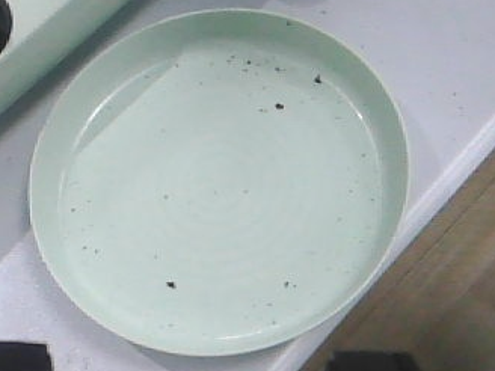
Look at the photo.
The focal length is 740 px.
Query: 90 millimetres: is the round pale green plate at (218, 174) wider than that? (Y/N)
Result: Y
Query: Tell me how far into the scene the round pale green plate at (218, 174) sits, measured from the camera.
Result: Somewhere near 37.5 centimetres.
